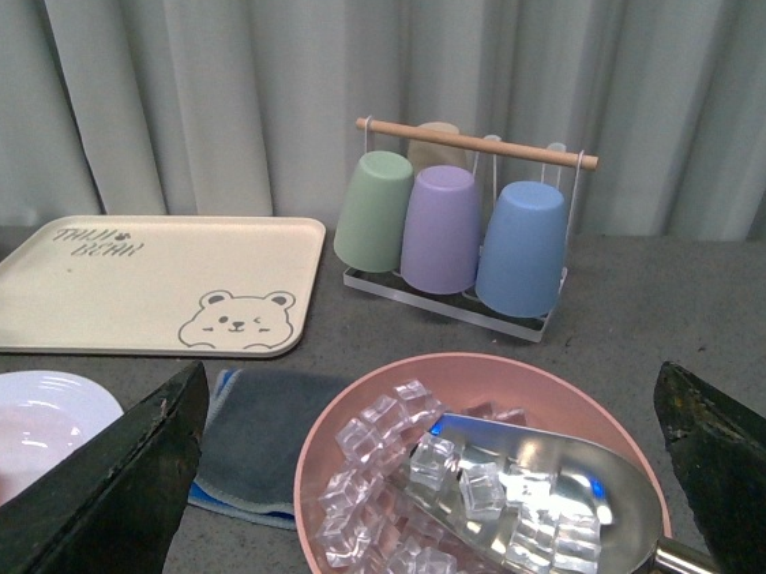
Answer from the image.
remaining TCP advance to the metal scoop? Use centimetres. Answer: About 11.9cm
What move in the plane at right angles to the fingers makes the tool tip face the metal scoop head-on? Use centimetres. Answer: Right 11.3cm, down 18.8cm
